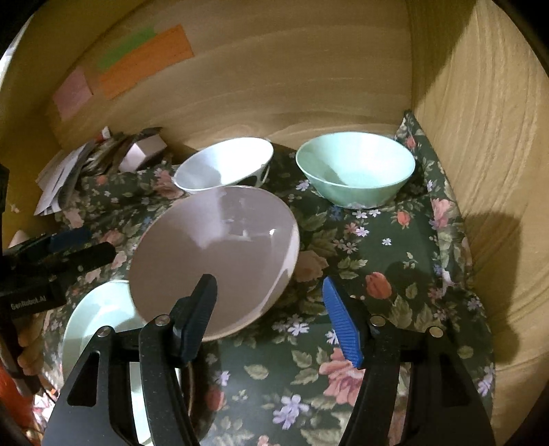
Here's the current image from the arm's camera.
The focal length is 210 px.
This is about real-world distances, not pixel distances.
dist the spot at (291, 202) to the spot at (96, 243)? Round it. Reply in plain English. The Euclidean distance from the spot at (291, 202) to the spot at (96, 243) measures 0.35 m.
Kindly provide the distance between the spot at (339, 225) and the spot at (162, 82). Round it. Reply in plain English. The Euclidean distance from the spot at (339, 225) to the spot at (162, 82) measures 0.34 m.
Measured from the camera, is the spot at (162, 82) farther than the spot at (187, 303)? Yes.
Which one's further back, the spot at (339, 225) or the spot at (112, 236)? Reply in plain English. Depth comparison of the spot at (339, 225) and the spot at (112, 236): the farther is the spot at (112, 236).
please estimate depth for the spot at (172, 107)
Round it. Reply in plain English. The distance from the camera to the spot at (172, 107) is 0.29 m.
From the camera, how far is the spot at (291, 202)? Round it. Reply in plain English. In camera coordinates, the spot at (291, 202) has a depth of 0.26 m.
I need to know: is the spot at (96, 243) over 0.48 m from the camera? No.
